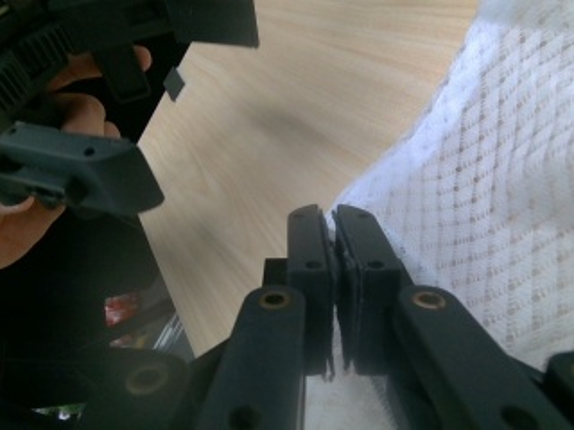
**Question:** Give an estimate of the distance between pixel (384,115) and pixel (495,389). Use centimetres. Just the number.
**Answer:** 14.8

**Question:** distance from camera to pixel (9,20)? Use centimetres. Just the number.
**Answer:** 14.2

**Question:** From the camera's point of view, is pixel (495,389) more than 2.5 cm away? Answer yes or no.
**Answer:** yes

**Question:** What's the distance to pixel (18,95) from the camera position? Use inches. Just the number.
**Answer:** 5.5

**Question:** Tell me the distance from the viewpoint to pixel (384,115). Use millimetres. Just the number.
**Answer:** 179

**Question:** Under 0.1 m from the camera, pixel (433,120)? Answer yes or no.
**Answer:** no

